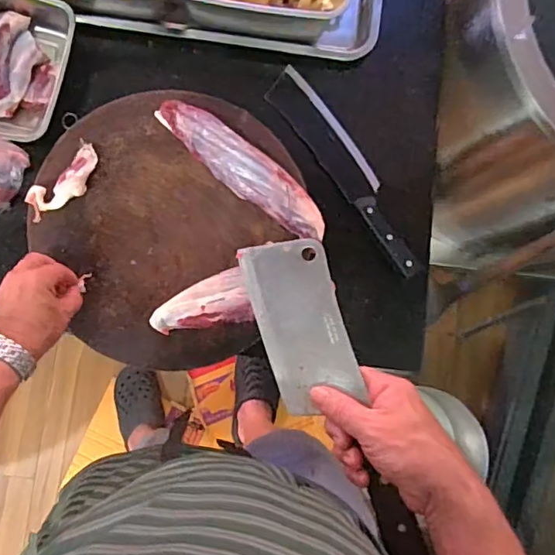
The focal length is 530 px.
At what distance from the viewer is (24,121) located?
0.630 metres

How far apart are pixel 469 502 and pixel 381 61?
1.693 ft

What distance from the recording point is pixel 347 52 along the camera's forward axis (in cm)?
69.9

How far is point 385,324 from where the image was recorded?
69.2 centimetres

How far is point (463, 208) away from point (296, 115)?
0.455 meters

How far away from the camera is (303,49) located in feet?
2.310

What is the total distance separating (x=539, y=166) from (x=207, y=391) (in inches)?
32.17

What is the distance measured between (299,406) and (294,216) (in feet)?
0.743

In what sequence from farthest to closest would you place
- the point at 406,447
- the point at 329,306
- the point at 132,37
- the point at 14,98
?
1. the point at 132,37
2. the point at 14,98
3. the point at 329,306
4. the point at 406,447

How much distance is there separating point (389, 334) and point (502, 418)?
0.783 metres

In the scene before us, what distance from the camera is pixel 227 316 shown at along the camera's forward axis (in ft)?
1.938

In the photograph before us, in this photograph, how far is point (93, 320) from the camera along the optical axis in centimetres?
58.5

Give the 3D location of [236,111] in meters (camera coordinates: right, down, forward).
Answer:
(-0.055, -0.210, 0.653)

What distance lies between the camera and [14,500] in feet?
3.829

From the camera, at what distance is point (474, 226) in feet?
3.386

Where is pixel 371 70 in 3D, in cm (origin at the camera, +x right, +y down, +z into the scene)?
(11.5, -26.6, 69.3)

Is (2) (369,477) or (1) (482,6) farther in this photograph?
(1) (482,6)

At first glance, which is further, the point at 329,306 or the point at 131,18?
the point at 131,18

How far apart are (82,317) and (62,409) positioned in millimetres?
752

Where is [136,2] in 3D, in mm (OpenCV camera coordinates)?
(-183, -355, 641)

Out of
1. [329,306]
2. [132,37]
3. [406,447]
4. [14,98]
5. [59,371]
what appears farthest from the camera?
[59,371]

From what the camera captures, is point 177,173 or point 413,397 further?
point 177,173

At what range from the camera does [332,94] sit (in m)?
0.700
